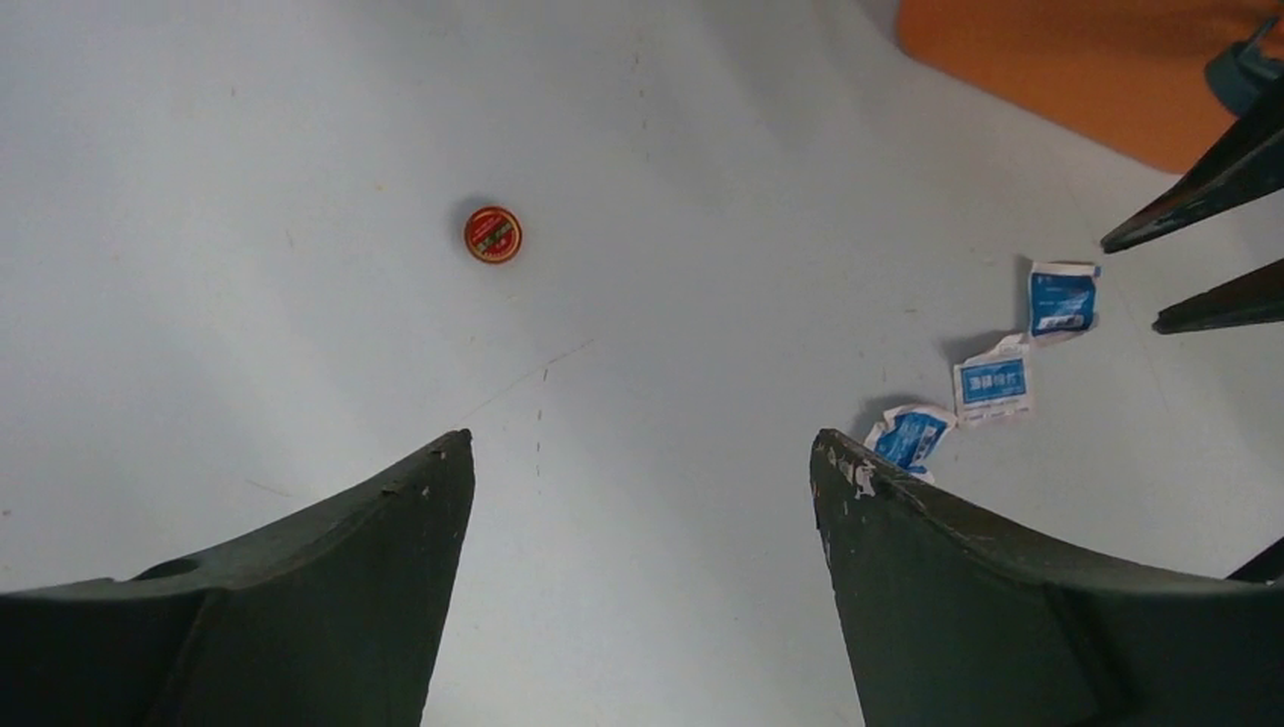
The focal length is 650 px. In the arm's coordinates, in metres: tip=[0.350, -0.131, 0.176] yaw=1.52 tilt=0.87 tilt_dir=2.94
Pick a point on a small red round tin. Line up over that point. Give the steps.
Small red round tin: at (492, 234)
Going straight down, the gripper lands at: (584, 401)
Offset right in the picture ≈ -0.041 m
Offset up in the picture ≈ 0.077 m
Picture right, in the arm's axes = (cos(yaw), sin(yaw)) = (cos(1.52), sin(1.52)) = (0.051, 0.999)
Picture up, in the arm's axes = (-sin(yaw), cos(yaw)) = (-0.999, 0.051)
Move = offset right · picture right + offset up · picture up = -0.041 · (0.051, 0.999) + 0.077 · (-0.999, 0.051) = (-0.079, -0.037) m
Goal = tip + move = (0.350, -0.131) + (-0.079, -0.037) = (0.271, -0.168) m
Length of the move = √((-0.079)² + (-0.037)²) = 0.087 m
Lined up to begin with (within 0.02 m)? 0.087 ≥ 0.02, so no
